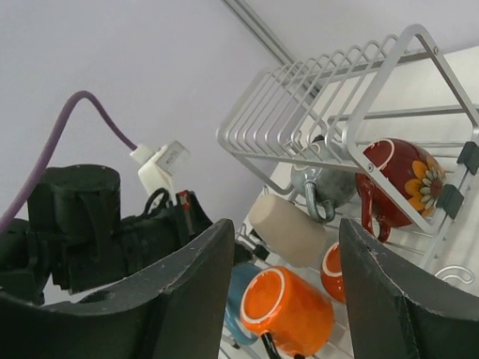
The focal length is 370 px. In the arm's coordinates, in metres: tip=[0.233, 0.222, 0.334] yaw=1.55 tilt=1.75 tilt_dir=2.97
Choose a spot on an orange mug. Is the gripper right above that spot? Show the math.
Orange mug: at (285, 309)
Spot straight below the gripper: below the image
Error right in the image ≈ -0.167 m
Error up in the image ≈ 0.131 m
Image right, in the arm's axes = (cos(yaw), sin(yaw)) = (cos(1.55), sin(1.55)) = (0.021, 1.000)
Image up, in the arm's axes = (-sin(yaw), cos(yaw)) = (-1.000, 0.021)
Move = error right * image right + error up * image up = -0.167 * (0.021, 1.000) + 0.131 * (-1.000, 0.021) = (-0.135, -0.164) m
Target = tip + move = (0.233, 0.222) + (-0.135, -0.164) = (0.098, 0.058) m
Length of the move = sqrt((-0.135)^2 + (-0.164)^2) = 0.212 m
Lined up (within 0.02 m)? 0.212 >= 0.02, so no
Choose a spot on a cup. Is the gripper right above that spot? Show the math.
Cup: at (331, 275)
Spot straight below the gripper: below the image
Error right in the image ≈ -0.114 m
Error up in the image ≈ 0.161 m
Image right, in the arm's axes = (cos(yaw), sin(yaw)) = (cos(1.55), sin(1.55)) = (0.021, 1.000)
Image up, in the arm's axes = (-sin(yaw), cos(yaw)) = (-1.000, 0.021)
Move = error right * image right + error up * image up = -0.114 * (0.021, 1.000) + 0.161 * (-1.000, 0.021) = (-0.163, -0.111) m
Target = tip + move = (0.233, 0.222) + (-0.163, -0.111) = (0.070, 0.111) m
Length of the move = sqrt((-0.163)^2 + (-0.111)^2) = 0.197 m
Lined up (within 0.02 m)? 0.197 >= 0.02, so no
